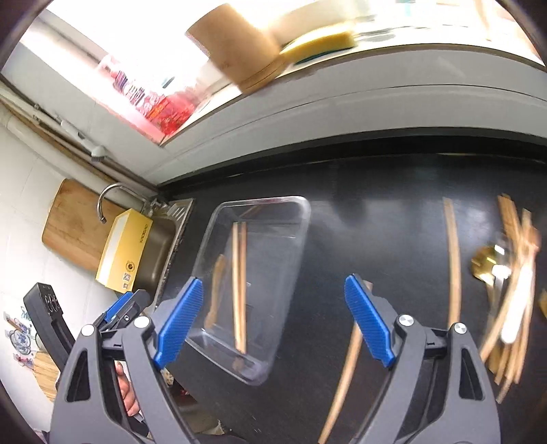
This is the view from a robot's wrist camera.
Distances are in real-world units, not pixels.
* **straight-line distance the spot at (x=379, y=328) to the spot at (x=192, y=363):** 41.5cm
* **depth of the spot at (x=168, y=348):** 6.7cm
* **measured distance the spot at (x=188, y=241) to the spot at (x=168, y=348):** 47.7cm
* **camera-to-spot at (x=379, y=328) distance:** 7.2cm
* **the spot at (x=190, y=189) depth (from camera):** 63.2cm
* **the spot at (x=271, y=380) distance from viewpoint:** 24.5cm
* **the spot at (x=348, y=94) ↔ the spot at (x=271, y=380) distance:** 42.1cm
